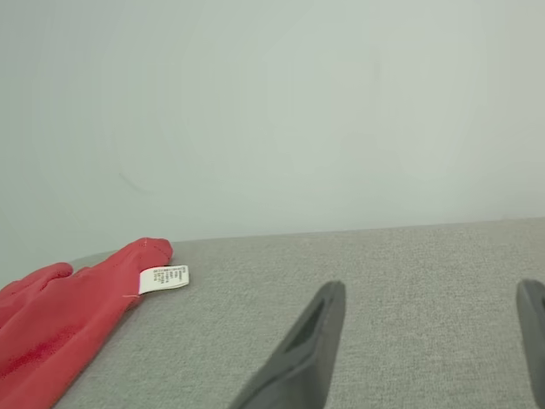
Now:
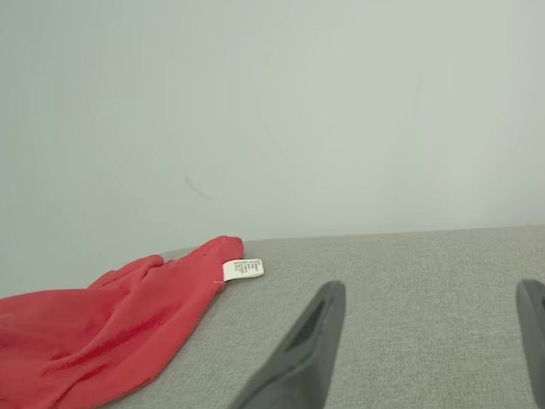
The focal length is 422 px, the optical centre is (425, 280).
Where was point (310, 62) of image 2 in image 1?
[253, 35]
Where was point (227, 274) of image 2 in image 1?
[143, 285]
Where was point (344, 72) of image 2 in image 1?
[293, 47]
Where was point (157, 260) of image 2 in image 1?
[63, 269]
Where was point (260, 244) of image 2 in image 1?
[192, 247]
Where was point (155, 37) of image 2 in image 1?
[71, 8]
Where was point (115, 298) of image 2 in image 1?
[4, 318]
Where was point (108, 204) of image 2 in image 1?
[30, 202]
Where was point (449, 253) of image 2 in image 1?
[411, 255]
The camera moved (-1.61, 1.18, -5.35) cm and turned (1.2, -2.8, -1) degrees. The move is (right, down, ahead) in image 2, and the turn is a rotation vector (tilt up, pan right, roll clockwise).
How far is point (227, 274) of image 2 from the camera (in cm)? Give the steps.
Same point in image 1: (143, 285)
Lens distortion: small
With the camera's turn undone = (143, 285) rotated by (-1.2, 2.8, 1) degrees = (172, 289)
Disparity in x = 172 − 227 = -55 px
Pixels from centre = 172 − 425 = -253 px
Depth = (focal length × move right − pixels from centre × move ahead) / disparity = (422 × (-1.61) − (-253) × (-5.35)) / (-55) = (-679.42 − 1353.55) / (-55) = -2032.97 / (-55) = 37.0 cm
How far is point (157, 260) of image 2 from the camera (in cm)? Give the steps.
Same point in image 1: (63, 269)
Lens distortion: too large to triangulate
Depth by eye ≈ 37.9 cm
